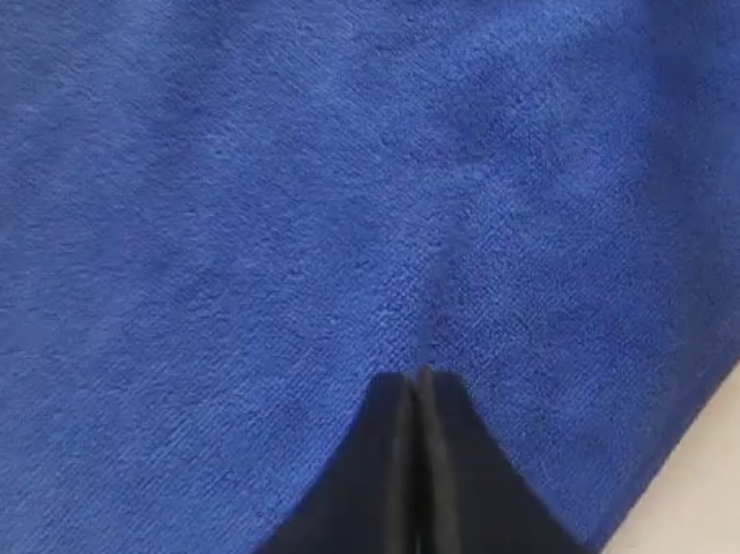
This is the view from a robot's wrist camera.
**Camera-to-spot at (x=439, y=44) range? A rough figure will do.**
0.19 m.

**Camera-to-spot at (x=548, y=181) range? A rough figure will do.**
0.19 m.

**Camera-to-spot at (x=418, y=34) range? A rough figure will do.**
0.19 m.

